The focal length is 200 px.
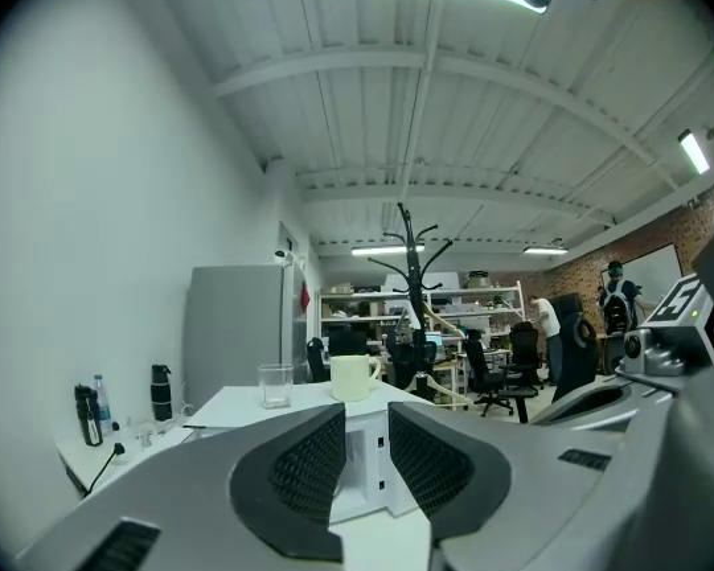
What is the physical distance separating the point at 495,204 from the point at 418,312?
2603mm

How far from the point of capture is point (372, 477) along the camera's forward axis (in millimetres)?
287

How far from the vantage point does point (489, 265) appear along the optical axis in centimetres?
391.5

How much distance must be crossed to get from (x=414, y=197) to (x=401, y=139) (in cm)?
74.0

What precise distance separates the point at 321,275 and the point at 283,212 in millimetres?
2343

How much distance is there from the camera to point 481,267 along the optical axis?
392.7 centimetres

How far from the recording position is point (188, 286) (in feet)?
3.028

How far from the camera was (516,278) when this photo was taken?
390.1cm

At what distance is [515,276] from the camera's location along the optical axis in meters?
3.915

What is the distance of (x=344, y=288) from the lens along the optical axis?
11.868 ft

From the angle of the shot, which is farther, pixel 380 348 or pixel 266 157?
pixel 380 348

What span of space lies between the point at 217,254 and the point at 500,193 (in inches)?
129.95

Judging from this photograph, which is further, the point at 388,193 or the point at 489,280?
the point at 489,280

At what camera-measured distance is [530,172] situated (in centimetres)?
187.8

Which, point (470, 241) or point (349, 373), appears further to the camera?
point (470, 241)

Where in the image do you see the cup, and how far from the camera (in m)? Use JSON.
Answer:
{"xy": [353, 377], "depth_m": 0.380}

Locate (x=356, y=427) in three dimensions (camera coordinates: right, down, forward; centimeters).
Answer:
(-0.3, 25.4, 30.7)

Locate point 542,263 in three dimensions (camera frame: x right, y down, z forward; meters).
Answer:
(4.612, -0.630, 3.860)
